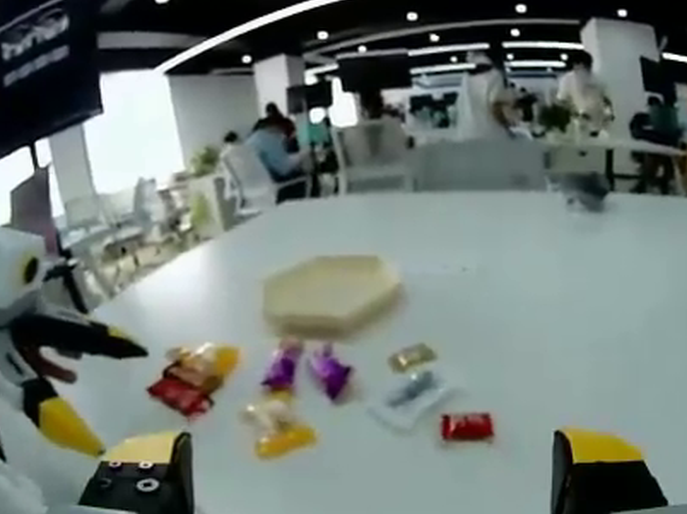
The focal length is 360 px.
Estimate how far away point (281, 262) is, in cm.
71.4
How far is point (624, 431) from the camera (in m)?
0.226
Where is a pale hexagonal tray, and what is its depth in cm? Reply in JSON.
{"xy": [327, 296], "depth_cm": 53.3}
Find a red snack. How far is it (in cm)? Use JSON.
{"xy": [457, 426], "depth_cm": 26.6}
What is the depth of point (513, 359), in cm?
34.8
